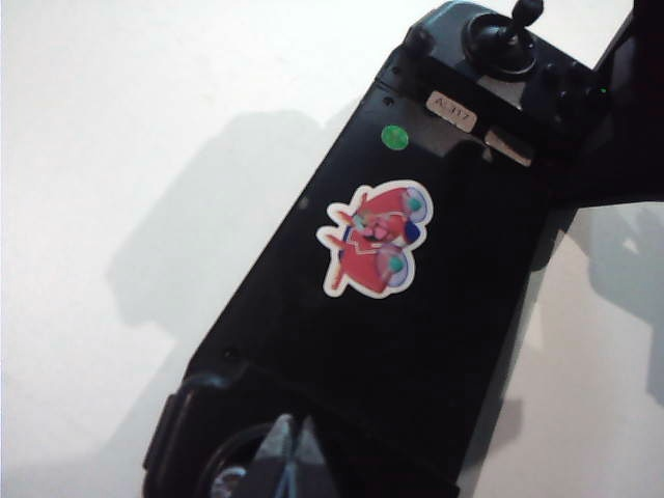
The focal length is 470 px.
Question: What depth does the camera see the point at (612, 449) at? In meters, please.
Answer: 0.175

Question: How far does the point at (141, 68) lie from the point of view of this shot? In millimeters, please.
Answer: 178

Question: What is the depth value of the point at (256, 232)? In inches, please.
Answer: 6.6

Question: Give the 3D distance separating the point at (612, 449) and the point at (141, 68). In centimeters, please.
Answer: 22.6

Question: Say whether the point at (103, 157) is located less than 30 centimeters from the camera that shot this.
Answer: yep

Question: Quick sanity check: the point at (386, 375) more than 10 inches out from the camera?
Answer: nope

